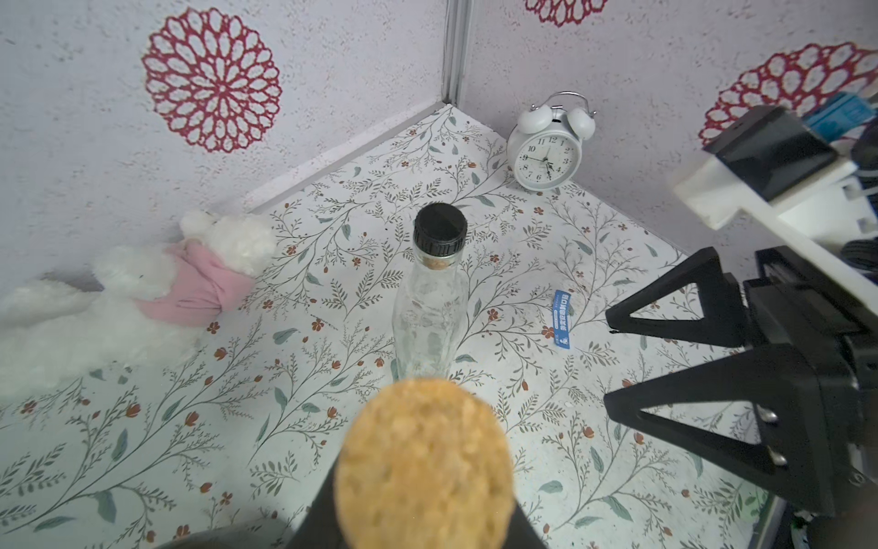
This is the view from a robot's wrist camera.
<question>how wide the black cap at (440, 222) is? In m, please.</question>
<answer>I'd put it at 0.027 metres.</answer>
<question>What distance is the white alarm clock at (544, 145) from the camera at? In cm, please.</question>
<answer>Looks like 47.5 centimetres.</answer>
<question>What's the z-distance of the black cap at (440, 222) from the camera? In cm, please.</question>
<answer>It's about 16.1 centimetres away.</answer>
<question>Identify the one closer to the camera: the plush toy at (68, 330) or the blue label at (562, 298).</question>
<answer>It's the plush toy.</answer>
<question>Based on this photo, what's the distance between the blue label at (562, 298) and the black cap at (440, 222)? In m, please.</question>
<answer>Just about 0.332 metres.</answer>
